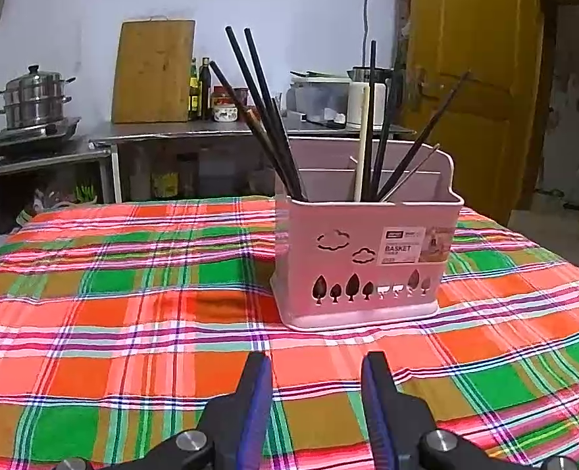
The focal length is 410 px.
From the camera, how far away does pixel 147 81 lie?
4.975ft

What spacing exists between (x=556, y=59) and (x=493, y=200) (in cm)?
213.1

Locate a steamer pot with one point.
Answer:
(35, 102)

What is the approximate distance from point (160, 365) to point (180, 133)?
1115 millimetres

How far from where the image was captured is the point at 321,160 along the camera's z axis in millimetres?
368

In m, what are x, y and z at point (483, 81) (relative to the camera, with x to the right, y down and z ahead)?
(0.901, -0.743, 1.663)

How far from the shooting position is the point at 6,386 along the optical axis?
22.7 cm

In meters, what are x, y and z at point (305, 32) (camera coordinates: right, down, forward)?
(0.059, -0.929, 1.688)

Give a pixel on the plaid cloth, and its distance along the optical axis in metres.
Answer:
(94, 358), 0.269 metres

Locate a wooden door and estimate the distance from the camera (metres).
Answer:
(469, 62), 1.597 metres

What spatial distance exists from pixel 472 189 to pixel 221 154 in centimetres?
121.8

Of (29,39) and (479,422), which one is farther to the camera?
(29,39)

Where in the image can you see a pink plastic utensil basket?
(364, 253)

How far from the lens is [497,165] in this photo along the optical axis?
1.88 metres

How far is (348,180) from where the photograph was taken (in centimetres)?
33.1

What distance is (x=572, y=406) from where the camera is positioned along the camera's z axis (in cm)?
22.3

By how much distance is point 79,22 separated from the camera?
1.36m

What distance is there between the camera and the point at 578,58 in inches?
110.49

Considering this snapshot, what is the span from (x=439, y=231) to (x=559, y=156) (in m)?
3.88

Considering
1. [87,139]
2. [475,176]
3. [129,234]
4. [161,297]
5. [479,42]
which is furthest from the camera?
[475,176]

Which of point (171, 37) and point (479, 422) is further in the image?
point (171, 37)

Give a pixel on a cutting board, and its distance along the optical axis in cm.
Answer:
[153,69], 150.5 cm
